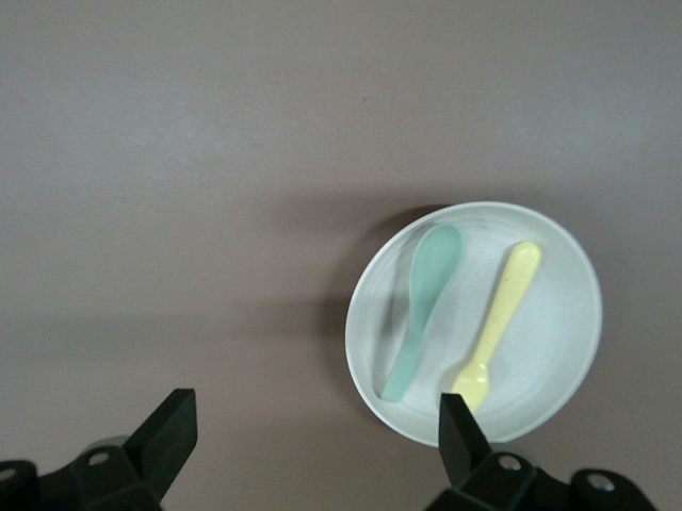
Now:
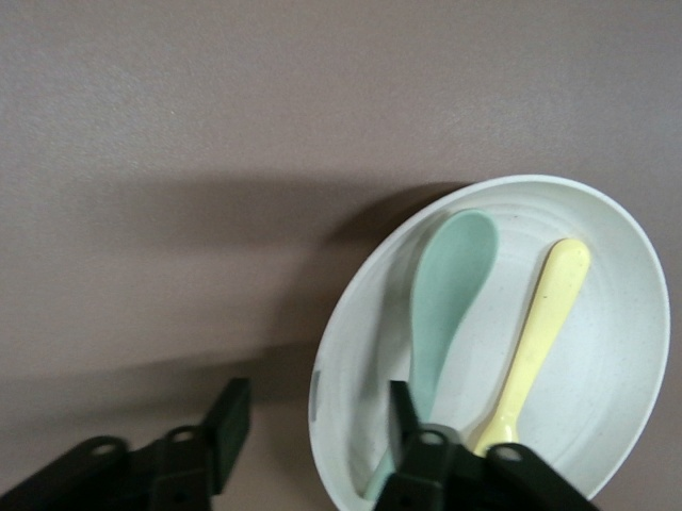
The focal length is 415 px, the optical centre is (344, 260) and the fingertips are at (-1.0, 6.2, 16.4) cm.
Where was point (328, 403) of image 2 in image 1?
[358, 337]
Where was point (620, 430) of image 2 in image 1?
[567, 376]
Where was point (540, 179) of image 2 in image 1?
[495, 205]
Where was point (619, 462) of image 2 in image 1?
[566, 400]
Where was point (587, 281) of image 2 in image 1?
[541, 270]
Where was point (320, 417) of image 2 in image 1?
[353, 345]
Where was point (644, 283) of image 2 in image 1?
[580, 273]
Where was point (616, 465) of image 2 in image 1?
[563, 402]
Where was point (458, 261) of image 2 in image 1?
[437, 255]
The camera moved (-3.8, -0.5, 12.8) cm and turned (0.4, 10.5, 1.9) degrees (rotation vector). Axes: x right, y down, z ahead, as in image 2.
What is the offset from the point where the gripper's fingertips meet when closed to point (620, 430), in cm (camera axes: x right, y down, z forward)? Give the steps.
Match in image 1: (567, 376)
Lens distortion: small
Without the rotation = (567, 376) rotated by (-0.4, -10.5, -1.9) degrees = (481, 364)
Disparity in x = 481 − 620 = -139 px
Pixels from centre = 481 − 344 = 137 px
Depth = (focal length × move right − pixels from centre × move ahead) ÷ disparity = (415 × (-3.8) − 137 × 12.8) ÷ (-139) = (-1577 − 1753.6) ÷ (-139) = -3330.6 ÷ (-139) = 24.0 cm
Right of the camera ≈ 16.2 cm
Down from the camera ≈ 10.0 cm
Offset = (right, down, depth) − fingertips = (16.2, 10.0, 24.0) − (-1.0, 6.2, 16.4) = (17.2, 3.8, 7.6) cm
Between the fingers? no
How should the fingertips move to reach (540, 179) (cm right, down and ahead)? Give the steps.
Match in image 1: (495, 205)
Lens distortion: small
Without the rotation = (495, 205) rotated by (-0.4, -10.5, -1.9) degrees = (412, 207)
Disparity in x = 412 − 540 = -128 px
Pixels from centre = 412 − 344 = 68 px
Depth = (focal length × move right − pixels from centre × move ahead) ÷ disparity = (415 × (-3.8) − 68 × 12.8) ÷ (-128) = (-1577 − 870.4) ÷ (-128) = -2447.4 ÷ (-128) = 19.1 cm
Right of the camera = (x − centre x) × depth ÷ focal length = (540 − 344) × 19.1 ÷ 415 = 9.0 cm
Down from the camera = (y − centre y) × depth ÷ focal length = (179 − 260) × 19.1 ÷ 415 = -3.7 cm
Offset = (right, down, depth) − fingertips = (9.0, -3.7, 19.1) − (-1.0, 6.2, 16.4) = (10.0, -9.9, 2.7) cm
Between the fingers? no
